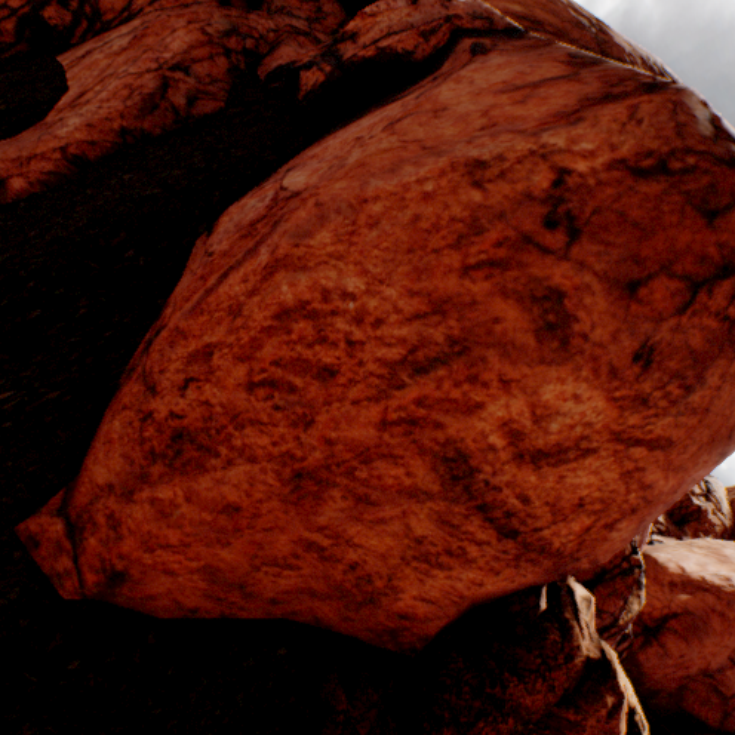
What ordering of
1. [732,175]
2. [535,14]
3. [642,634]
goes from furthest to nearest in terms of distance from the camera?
[642,634], [535,14], [732,175]

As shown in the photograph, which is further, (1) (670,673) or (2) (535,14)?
(1) (670,673)

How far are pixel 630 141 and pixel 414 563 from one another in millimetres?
2720

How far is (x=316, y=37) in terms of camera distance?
6442 millimetres

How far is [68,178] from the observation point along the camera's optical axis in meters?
5.07

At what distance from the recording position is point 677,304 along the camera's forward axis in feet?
7.92

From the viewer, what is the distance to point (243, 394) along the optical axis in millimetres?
2864

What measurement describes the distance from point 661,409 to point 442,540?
151 centimetres

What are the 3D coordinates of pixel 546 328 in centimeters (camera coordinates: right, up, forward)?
(92, 20, 246)

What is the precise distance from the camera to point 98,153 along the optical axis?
16.9 ft

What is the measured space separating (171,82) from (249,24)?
1692 mm

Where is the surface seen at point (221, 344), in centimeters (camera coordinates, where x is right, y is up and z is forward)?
(-92, 14, 301)

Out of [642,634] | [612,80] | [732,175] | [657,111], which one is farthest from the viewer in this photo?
[642,634]

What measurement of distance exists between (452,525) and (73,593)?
8.56 ft

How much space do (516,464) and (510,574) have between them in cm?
91

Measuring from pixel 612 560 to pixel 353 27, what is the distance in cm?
682

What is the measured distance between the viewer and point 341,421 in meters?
2.63

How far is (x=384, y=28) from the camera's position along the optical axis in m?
5.15

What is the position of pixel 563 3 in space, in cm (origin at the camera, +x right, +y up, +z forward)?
(320, 589, 803)

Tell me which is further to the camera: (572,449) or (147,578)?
(147,578)

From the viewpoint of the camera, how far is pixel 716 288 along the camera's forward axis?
239 cm

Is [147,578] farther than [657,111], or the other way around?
[147,578]

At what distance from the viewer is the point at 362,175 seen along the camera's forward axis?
120 inches
